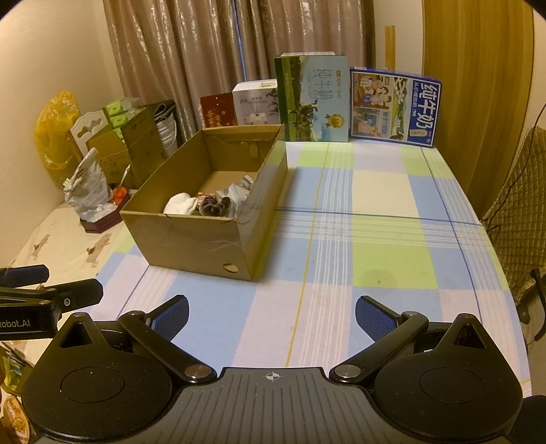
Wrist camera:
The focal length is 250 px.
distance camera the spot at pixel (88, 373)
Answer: The camera is 1.8 inches from the spot at pixel (88, 373).
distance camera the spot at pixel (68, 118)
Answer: The camera is 40.8 inches from the spot at pixel (68, 118).
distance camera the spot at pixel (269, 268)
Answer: The camera is 16.5 inches from the spot at pixel (269, 268).
